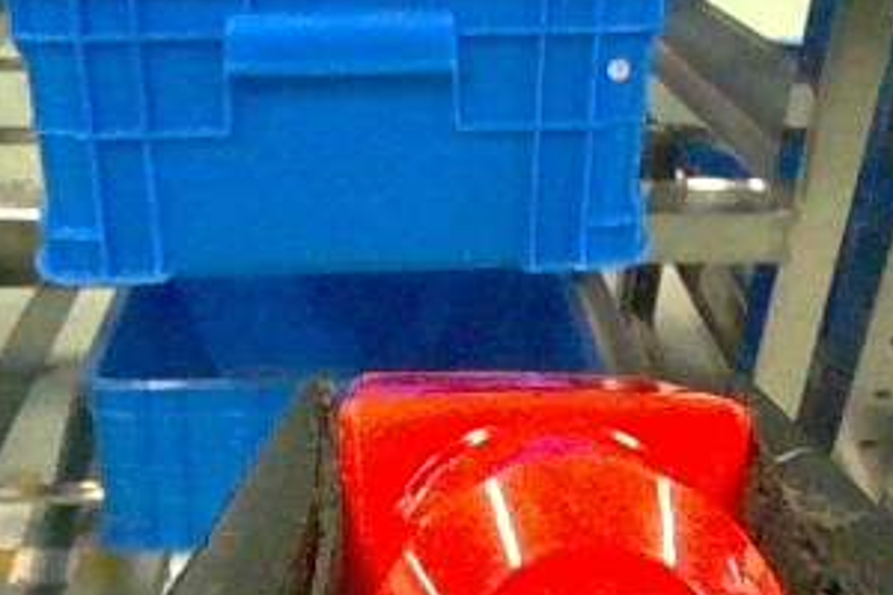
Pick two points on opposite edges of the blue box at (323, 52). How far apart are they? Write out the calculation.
Actual span ~ 29.8 cm
Opposite edges: (27, 61), (652, 44)
Span in the image = sqrt((652 - 27)**2 + (61 - 44)**2) = 625 px
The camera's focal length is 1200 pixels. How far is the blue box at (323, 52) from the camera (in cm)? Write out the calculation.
Distance = focal length * actual span / span in the image = 1200 * 29.8 / 625 = 57.2 cm
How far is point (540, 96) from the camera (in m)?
0.580
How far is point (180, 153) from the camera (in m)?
0.581
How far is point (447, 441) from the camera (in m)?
0.086
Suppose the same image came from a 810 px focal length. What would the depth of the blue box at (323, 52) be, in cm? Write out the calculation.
Distance = focal length * actual span / span in the image = 810 * 29.8 / 625 = 38.6 cm
